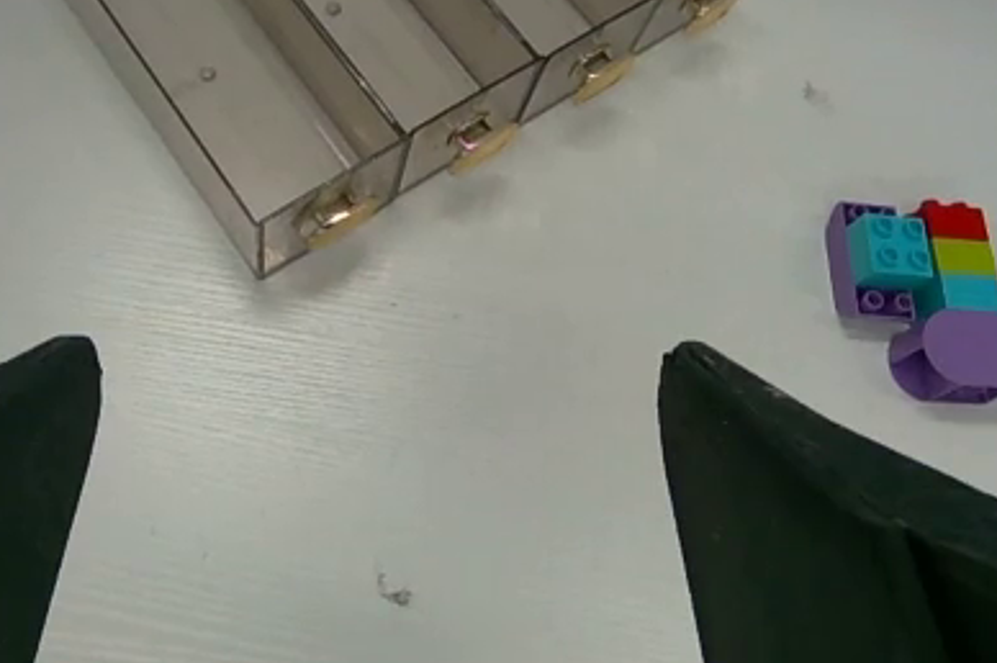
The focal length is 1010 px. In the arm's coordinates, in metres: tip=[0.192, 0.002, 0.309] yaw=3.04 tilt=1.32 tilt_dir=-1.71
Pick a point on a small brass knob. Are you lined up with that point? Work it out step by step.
Small brass knob: at (343, 214)
Going straight down, the gripper lands at: (297, 585)
Error right in the image ~ 0.011 m
Error up in the image ~ 0.155 m
Image right, in the arm's axes = (cos(yaw), sin(yaw)) = (cos(3.04), sin(3.04)) = (-0.995, 0.101)
Image up, in the arm's axes = (-sin(yaw), cos(yaw)) = (-0.101, -0.995)
Move = error right * image right + error up * image up = 0.011 * (-0.995, 0.101) + 0.155 * (-0.101, -0.995) = (-0.027, -0.153) m
New position = tip + move = (0.192, 0.002) + (-0.027, -0.153) = (0.165, -0.151) m
Length of the move = sqrt((-0.027)**2 + (-0.153)**2) = 0.155 m
Lined up (within 0.02 m)? 0.155 >= 0.02, so no
